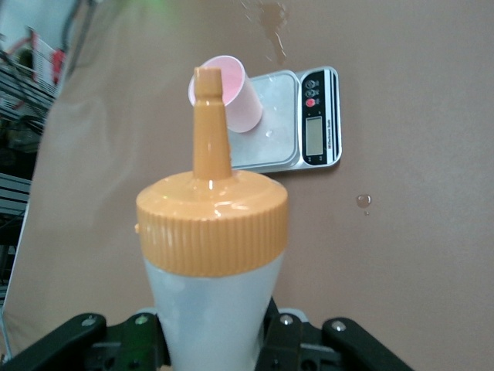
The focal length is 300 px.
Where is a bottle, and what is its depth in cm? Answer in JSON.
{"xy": [213, 220], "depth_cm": 7.8}
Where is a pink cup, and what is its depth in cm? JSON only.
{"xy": [241, 100], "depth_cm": 35.5}
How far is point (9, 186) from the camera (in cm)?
124.0
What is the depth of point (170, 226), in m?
0.079
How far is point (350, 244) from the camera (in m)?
0.367
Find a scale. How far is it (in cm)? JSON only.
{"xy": [297, 134], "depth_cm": 39.8}
